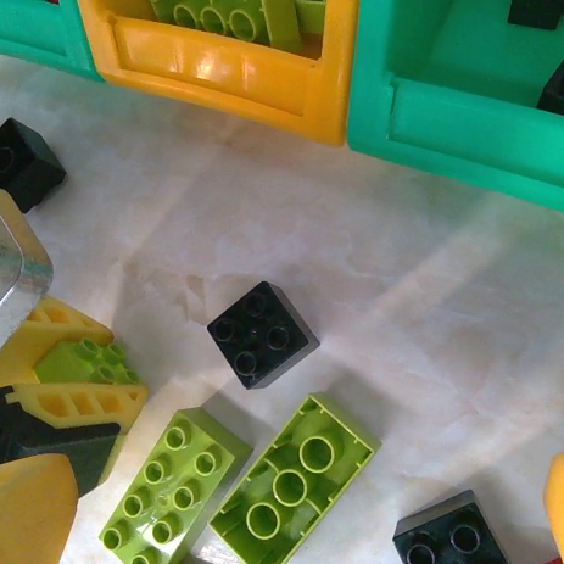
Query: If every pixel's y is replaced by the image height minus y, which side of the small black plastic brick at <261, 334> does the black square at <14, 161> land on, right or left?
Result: left
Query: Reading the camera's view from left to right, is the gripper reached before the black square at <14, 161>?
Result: no
